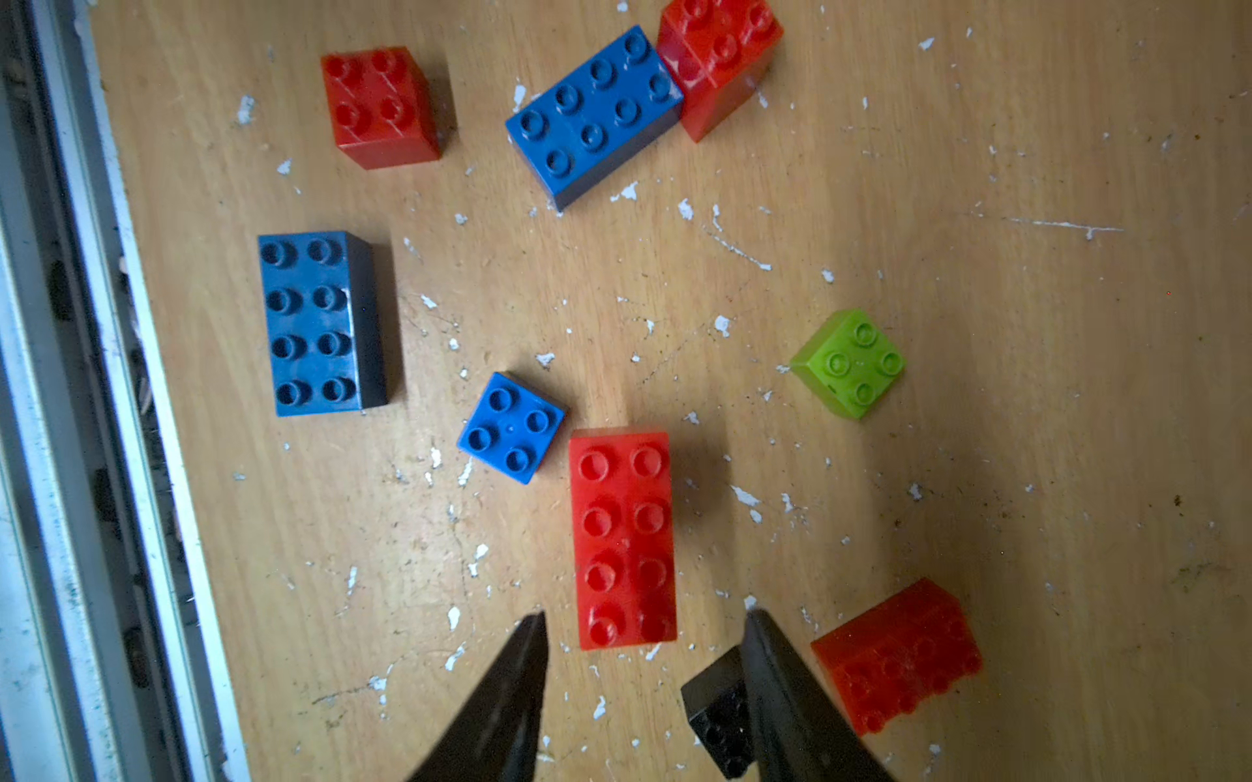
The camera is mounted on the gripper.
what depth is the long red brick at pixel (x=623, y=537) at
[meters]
0.134m
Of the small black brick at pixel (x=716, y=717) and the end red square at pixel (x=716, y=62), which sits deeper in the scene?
the small black brick
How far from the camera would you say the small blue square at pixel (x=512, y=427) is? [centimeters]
17.0cm
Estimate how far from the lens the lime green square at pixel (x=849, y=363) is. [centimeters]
17.5cm
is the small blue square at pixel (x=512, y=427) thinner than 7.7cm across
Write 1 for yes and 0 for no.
1
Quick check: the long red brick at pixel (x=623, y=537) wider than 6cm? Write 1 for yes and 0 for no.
0
